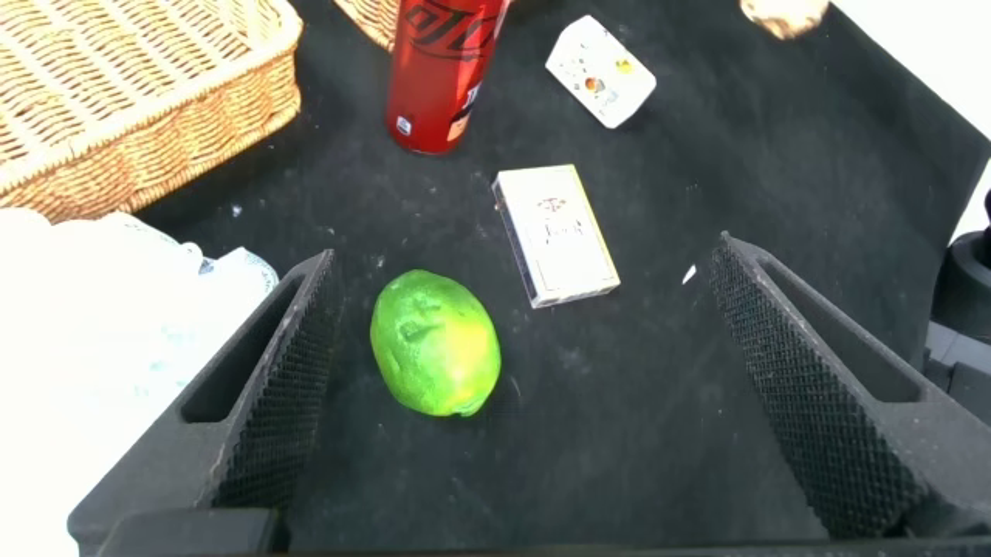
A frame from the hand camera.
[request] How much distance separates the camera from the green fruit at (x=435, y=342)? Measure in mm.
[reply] 244mm
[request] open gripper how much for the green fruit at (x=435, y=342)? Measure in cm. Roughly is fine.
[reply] 6cm
